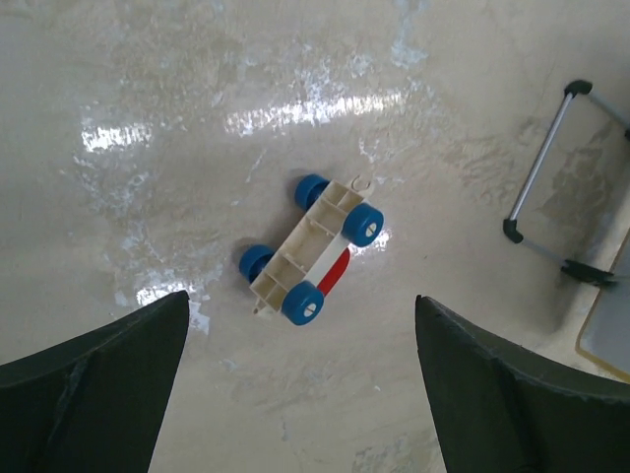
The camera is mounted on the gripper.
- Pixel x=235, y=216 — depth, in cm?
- 27.1 cm
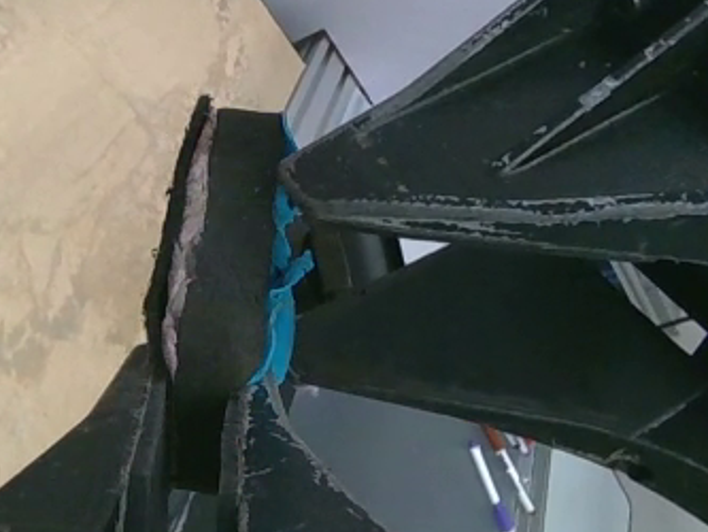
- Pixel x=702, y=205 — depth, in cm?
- 13.2 cm
